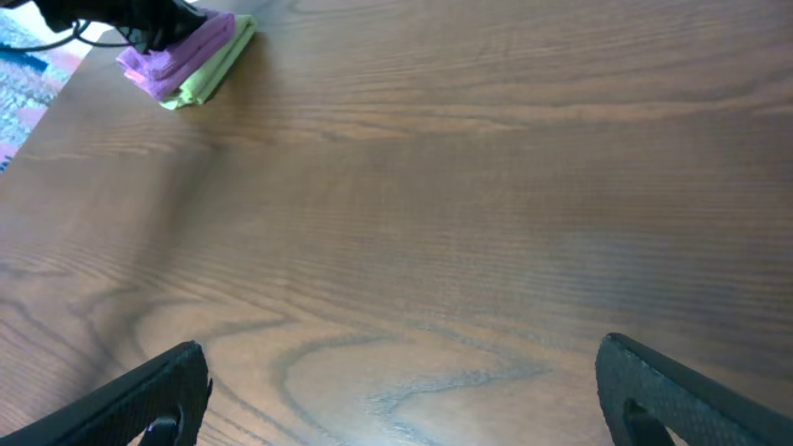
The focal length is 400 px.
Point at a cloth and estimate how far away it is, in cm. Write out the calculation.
Location: (157, 69)
Endpoints: (131, 80), (233, 26)
Size in pixels = sqrt((233 - 131)^2 + (80 - 26)^2) = 115 px
Physical size ≈ 15.4 cm
Depth = focal length * physical size / size in pixels = 400 * 15.4 / 115 = 53.6 cm
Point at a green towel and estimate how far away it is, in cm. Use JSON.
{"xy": [193, 92], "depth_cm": 53.1}
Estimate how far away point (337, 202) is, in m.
0.367
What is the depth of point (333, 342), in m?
0.305
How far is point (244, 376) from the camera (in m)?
0.325
